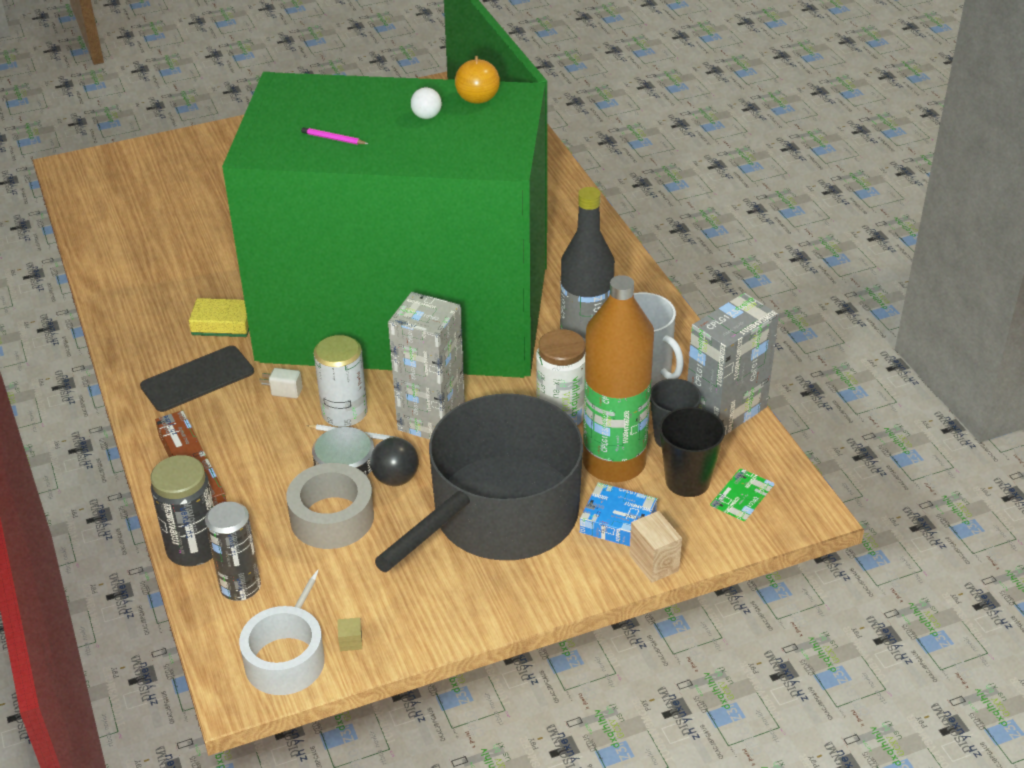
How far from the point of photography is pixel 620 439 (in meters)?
2.045

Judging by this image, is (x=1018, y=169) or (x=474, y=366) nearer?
(x=474, y=366)

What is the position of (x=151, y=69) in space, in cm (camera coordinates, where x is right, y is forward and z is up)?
(-111.7, 475.7, 97.4)

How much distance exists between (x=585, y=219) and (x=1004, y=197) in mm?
1388

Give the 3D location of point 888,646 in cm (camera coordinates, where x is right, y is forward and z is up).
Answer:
(74.6, 304.1, -52.0)

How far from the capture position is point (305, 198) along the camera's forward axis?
2.086 m

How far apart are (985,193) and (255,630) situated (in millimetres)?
1988

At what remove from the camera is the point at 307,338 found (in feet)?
7.393

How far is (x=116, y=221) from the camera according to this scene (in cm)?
257.2

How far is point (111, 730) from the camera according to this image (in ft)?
9.566

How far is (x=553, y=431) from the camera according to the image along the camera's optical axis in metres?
2.073

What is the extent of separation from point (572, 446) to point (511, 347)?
0.790 ft

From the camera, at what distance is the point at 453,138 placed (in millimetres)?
2113

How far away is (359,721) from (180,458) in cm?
113.1

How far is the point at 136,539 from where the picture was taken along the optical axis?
3.282 meters

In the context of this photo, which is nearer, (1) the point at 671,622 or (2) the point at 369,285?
(2) the point at 369,285

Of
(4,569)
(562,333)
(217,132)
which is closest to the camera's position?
(4,569)
